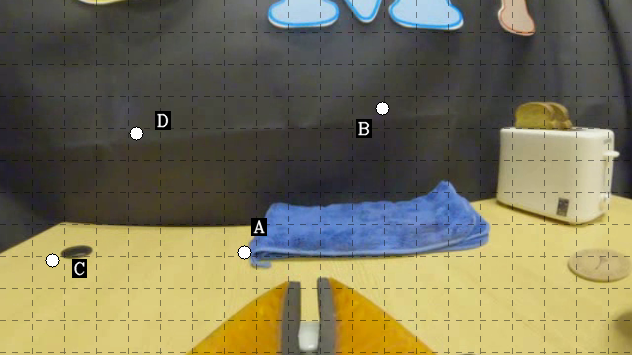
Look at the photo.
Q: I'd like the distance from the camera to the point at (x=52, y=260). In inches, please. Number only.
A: 14
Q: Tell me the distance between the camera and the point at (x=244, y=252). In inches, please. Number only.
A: 18
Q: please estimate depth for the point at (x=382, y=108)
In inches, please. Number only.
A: 21
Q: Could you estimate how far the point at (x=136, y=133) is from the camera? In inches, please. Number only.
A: 19
